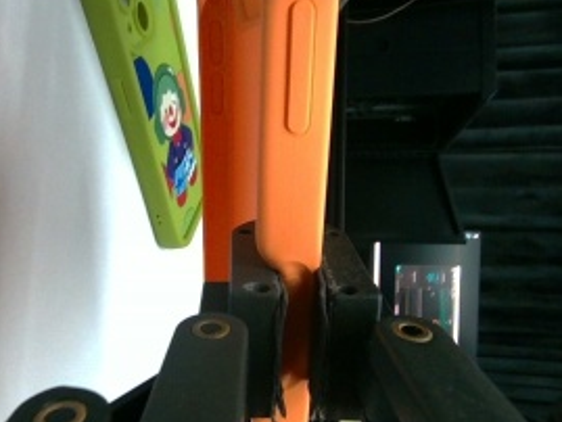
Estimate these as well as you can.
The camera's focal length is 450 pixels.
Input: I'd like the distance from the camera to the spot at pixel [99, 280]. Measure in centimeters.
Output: 19.0 cm
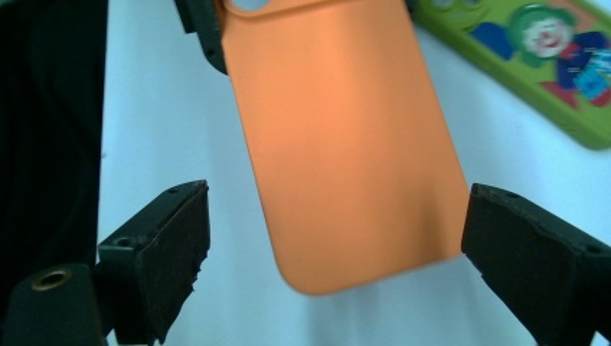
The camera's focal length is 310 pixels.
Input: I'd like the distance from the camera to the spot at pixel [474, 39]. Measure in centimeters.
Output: 18.6 cm
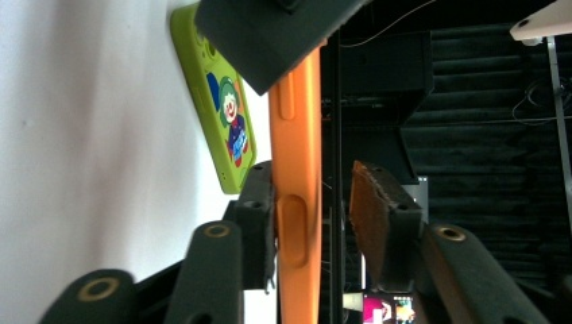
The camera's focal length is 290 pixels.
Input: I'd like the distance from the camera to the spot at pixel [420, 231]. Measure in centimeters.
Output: 7.1 cm
